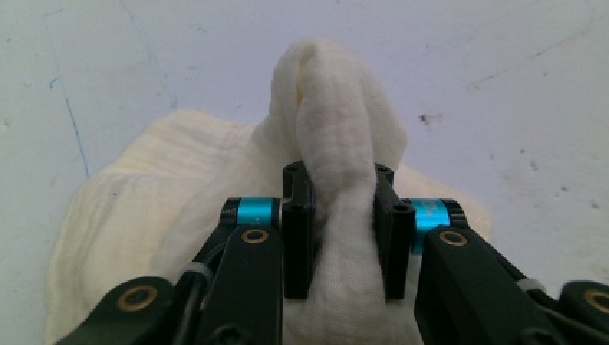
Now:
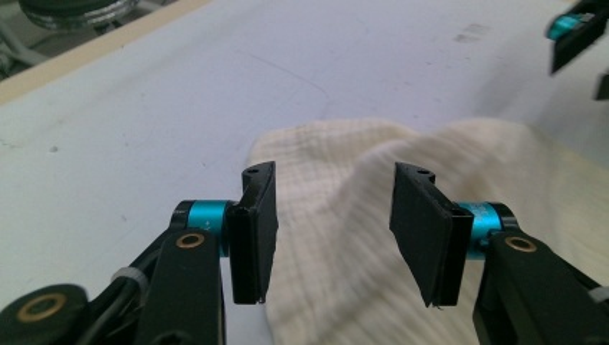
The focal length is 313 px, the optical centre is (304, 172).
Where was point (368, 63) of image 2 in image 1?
out of view
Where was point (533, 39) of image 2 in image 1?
out of view
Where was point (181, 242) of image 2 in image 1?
on the gripper
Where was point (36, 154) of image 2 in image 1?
out of view
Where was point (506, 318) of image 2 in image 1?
on the gripper
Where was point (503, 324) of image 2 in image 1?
on the gripper
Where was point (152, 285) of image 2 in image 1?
on the gripper
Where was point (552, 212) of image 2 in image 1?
out of view
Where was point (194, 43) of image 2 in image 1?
out of view
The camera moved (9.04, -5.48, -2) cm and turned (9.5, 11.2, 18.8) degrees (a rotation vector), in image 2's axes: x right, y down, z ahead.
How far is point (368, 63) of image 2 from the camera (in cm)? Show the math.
In image 1: out of view, so can't triangulate
Estimated depth ≈ 31.5 cm
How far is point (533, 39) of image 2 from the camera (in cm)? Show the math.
In image 1: out of view, so can't triangulate
Estimated depth ≈ 33.6 cm
